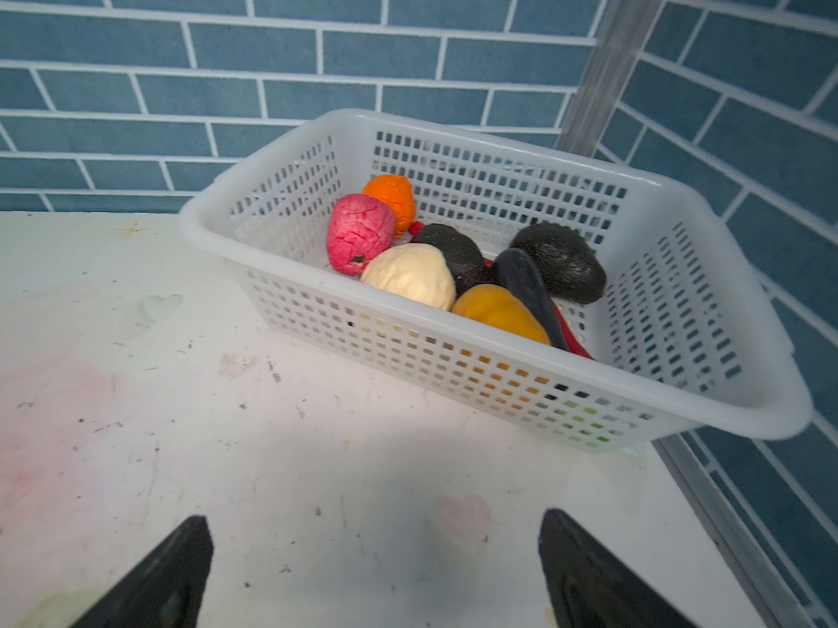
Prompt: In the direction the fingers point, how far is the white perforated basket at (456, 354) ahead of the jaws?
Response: Approximately 4.7 in.

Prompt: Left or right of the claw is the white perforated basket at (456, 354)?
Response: Right.

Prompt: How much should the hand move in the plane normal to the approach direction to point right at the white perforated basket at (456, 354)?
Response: Right 2.1 in; down 0.8 in.

